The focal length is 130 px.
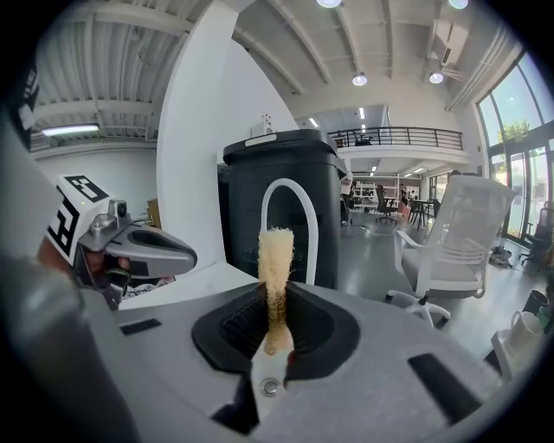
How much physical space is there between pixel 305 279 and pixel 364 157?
5832 mm

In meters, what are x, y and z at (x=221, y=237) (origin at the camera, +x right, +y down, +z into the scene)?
(-0.289, 0.102, 0.603)

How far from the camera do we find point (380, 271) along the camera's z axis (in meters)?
1.356

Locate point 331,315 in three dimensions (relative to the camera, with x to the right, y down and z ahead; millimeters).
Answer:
(26, 50, 54)

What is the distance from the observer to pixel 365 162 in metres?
4.785

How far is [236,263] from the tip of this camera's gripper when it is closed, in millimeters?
647

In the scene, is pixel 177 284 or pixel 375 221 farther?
pixel 375 221

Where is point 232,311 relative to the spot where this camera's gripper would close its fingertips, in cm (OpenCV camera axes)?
(-1.8, -0.3, -5.0)

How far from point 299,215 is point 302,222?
0.096ft

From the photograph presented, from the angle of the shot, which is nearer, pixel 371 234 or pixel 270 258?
pixel 270 258

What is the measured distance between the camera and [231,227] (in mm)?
652

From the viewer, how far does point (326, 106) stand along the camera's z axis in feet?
14.427

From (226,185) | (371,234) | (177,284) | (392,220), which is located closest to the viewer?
(177,284)

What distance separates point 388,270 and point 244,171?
197.1cm

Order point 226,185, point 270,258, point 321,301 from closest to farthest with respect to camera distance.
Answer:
point 321,301 → point 270,258 → point 226,185

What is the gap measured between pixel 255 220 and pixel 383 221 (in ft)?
14.710

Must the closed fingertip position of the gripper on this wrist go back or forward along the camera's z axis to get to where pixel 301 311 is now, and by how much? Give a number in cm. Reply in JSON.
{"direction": "back", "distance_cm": 2.9}

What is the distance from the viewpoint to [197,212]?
1.624 ft

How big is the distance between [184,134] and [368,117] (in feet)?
22.066

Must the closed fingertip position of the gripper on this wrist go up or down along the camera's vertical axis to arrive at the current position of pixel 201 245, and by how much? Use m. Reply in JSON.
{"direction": "down", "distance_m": 0.073}

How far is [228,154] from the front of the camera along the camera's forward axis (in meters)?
0.508

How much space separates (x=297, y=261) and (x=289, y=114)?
343.1 cm

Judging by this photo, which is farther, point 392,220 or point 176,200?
point 392,220

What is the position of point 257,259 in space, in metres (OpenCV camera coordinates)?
(-0.109, 0.205, 0.606)

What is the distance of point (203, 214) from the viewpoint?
20.47 inches

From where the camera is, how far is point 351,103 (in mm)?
3928

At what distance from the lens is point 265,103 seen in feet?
6.400
